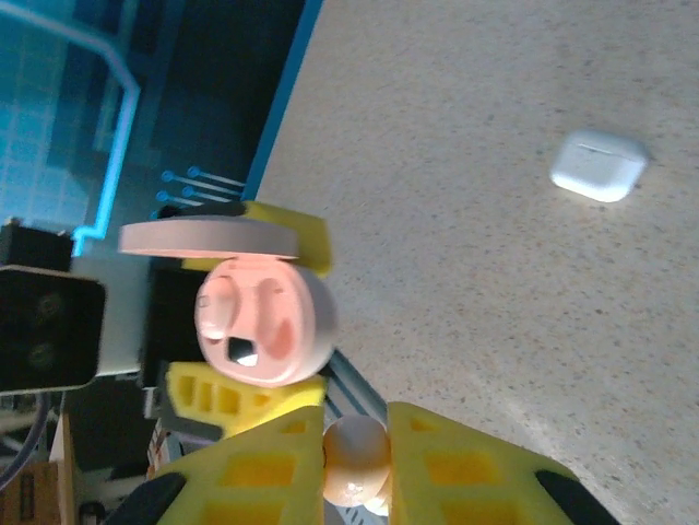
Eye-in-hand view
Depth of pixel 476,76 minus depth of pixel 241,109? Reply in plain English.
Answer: About -326 mm.
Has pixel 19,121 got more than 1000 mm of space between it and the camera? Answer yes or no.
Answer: No
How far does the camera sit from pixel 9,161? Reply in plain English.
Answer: It's 599 mm away.
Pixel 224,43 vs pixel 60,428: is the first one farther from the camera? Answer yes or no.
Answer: No
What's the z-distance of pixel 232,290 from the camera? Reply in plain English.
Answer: It's about 143 mm away.
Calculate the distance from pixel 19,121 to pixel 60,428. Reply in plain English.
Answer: Straight line: 1836 mm.
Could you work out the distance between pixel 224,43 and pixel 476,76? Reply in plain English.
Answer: Just about 452 mm.
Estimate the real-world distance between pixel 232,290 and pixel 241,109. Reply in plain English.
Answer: It's about 672 mm.
